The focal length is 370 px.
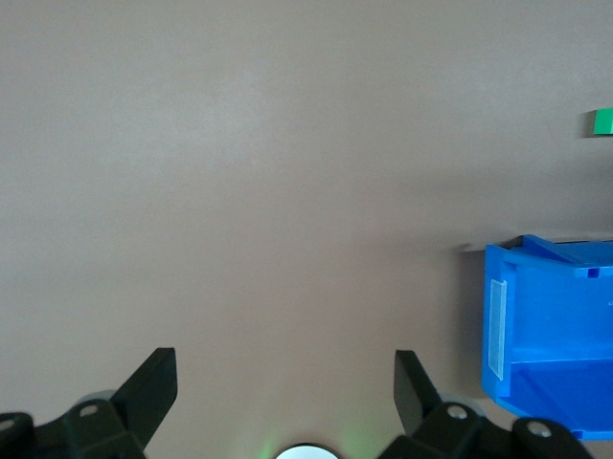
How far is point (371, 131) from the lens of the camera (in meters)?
0.553

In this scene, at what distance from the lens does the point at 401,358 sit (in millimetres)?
145

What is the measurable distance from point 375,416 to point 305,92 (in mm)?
566

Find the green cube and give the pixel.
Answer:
(601, 121)

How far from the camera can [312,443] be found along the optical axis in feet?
2.253

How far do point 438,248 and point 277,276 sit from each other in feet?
0.864

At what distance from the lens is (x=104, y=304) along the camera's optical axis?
0.650 metres

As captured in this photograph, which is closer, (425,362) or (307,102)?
(307,102)

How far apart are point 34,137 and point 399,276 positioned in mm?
629

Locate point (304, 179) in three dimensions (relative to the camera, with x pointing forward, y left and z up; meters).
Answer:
(0.577, 0.008, 0.084)

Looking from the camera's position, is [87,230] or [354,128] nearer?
[354,128]

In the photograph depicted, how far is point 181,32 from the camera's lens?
0.539m

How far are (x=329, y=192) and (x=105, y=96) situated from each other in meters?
0.377

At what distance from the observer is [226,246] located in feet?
2.002

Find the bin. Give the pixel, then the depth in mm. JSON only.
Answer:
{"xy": [546, 316], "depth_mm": 599}

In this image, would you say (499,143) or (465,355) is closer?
(499,143)

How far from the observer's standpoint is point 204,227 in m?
0.605

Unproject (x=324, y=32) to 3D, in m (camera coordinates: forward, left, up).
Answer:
(0.526, -0.022, 0.288)

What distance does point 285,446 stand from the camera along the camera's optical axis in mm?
692
